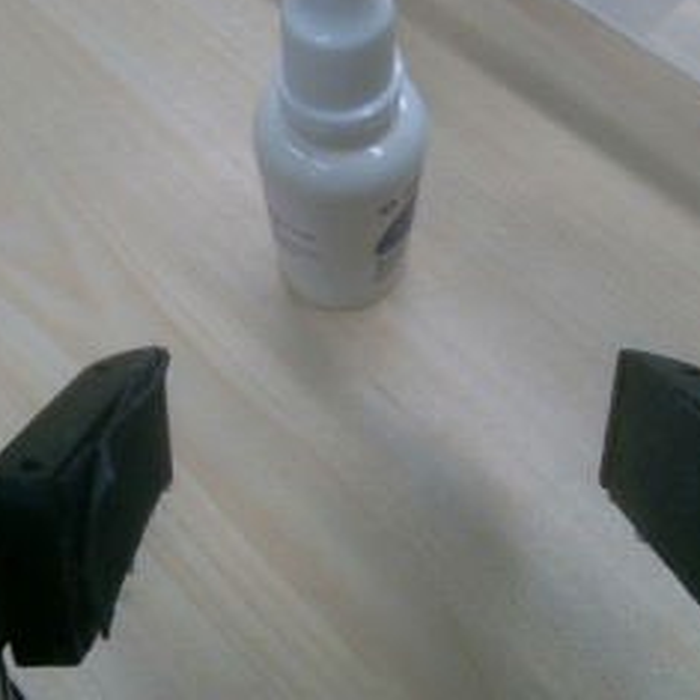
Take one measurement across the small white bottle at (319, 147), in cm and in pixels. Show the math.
True size ≈ 3.0 cm
Endpoints: (254, 147), (424, 147)
Apparent size = 424 - 254 = 170 px
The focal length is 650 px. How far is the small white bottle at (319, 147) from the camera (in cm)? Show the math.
Distance = focal length × true size / apparent size = 650 × 3.0 / 170 = 11.5 cm
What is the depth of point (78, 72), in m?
0.18
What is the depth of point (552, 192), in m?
0.16
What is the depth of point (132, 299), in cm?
15.4
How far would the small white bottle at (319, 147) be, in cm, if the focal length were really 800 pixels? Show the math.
Distance = focal length × true size / apparent size = 800 × 3.0 / 170 = 14.1 cm
